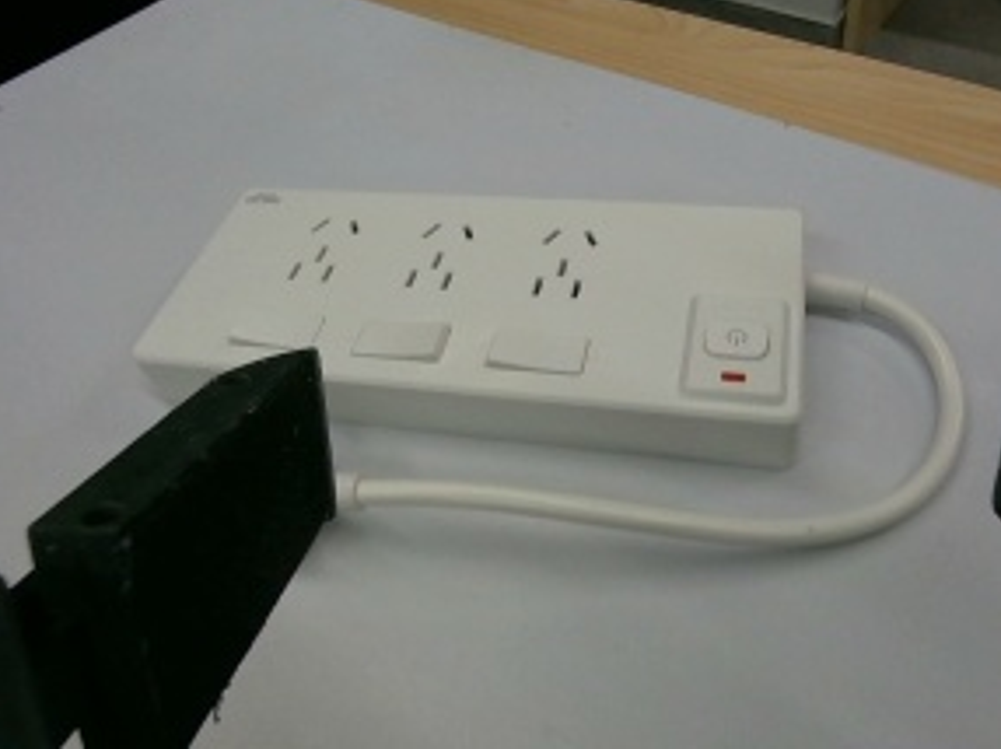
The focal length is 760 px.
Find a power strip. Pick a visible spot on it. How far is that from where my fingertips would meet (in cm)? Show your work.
Where the fingertips would meet: at (657, 373), depth ≈ 11.2 cm
Power strip: at (523, 320), depth ≈ 23.7 cm
Ahead = object depth − fingertip depth = 23.7 − 11.2 = 12.5 cm
Right of the fingertips ≈ -3.2 cm
Down from the fingertips ≈ -0.9 cm
Distance = √(ahead² + right² + down²) = √(12.5² + (-3.2)² + (-0.9)²) = 12.9 cm
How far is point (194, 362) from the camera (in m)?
0.243
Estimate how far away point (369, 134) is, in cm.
35.8
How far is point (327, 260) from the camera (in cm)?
26.6
